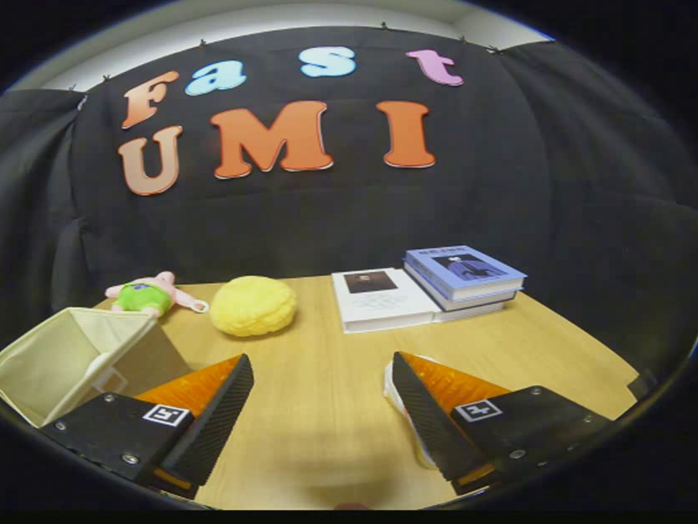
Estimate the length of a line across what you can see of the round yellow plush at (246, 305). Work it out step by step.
Physical size ≈ 14.9 cm
Edges: (209, 308), (295, 302)
Size in pixels = √((295 − 209)² + (308 − 302)²) = 86 px
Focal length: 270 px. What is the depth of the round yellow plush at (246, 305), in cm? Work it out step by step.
Depth = focal length × physical size / size in pixels = 270 × 14.9 / 86 = 46.8 cm
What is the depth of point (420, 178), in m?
0.781
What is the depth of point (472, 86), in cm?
66.3
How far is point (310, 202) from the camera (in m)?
0.810
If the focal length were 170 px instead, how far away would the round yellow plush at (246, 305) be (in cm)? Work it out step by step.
Depth = focal length × physical size / size in pixels = 170 × 14.9 / 86 = 29.5 cm
